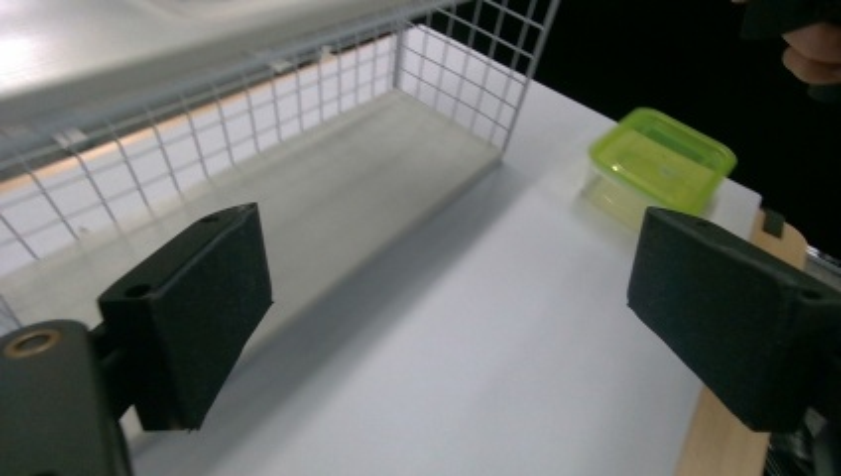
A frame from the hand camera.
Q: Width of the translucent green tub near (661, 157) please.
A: Around 111 mm
